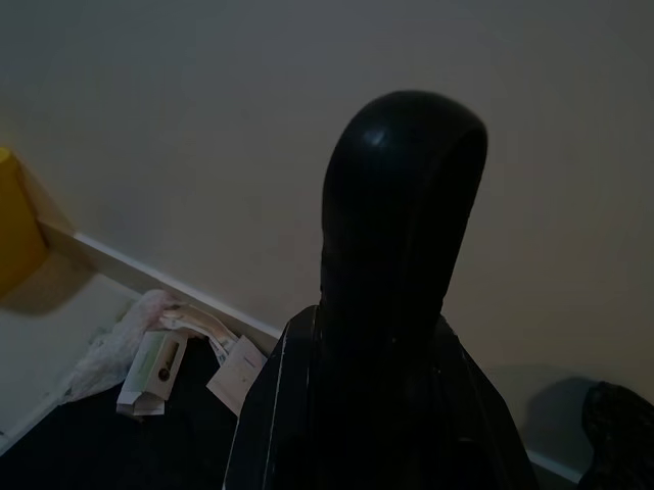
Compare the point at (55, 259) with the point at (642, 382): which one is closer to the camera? the point at (642, 382)
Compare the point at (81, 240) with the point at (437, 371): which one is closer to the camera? the point at (437, 371)
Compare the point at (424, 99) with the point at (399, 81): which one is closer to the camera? the point at (424, 99)
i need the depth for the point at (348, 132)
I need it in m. 0.066 m
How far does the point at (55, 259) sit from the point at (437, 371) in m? 0.847 m
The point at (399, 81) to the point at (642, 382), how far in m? 0.325 m
